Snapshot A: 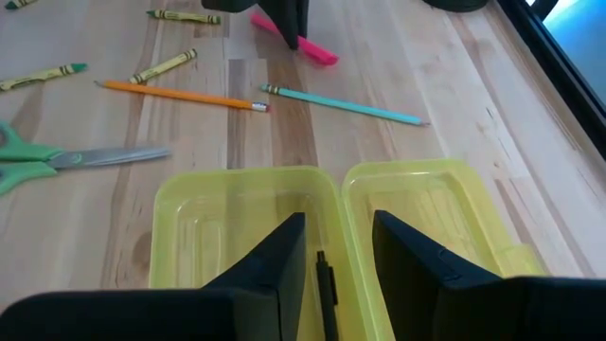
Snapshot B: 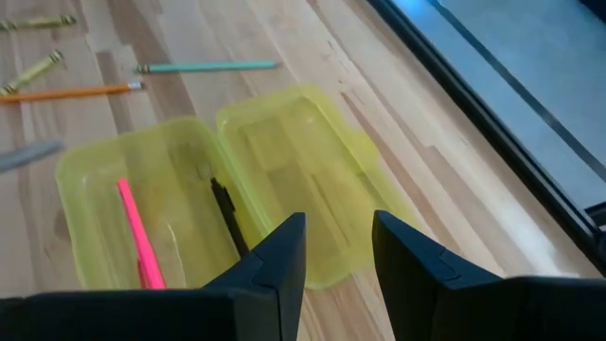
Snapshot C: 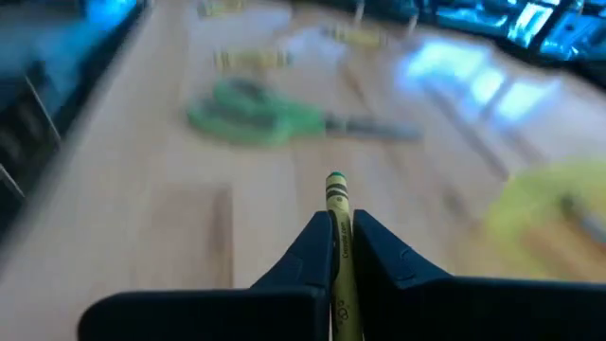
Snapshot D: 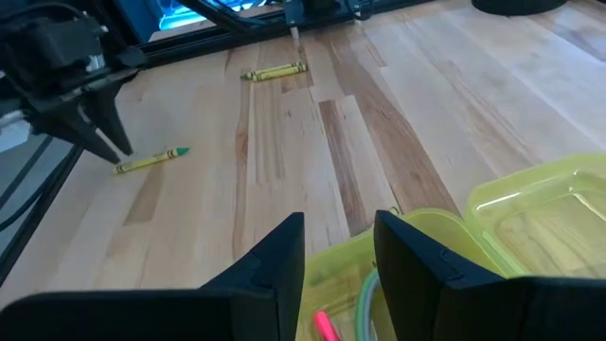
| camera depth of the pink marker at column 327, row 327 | 192 millimetres |
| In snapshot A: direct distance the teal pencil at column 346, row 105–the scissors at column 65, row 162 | 275 millimetres |
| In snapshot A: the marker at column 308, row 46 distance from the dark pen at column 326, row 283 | 272 millimetres |
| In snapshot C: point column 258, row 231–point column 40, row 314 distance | 91 millimetres |
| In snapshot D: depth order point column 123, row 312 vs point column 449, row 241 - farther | point column 449, row 241 |
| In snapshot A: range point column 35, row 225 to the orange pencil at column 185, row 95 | 173 millimetres |
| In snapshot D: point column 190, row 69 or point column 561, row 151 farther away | point column 190, row 69 |
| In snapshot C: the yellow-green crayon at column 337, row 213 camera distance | 100 millimetres |
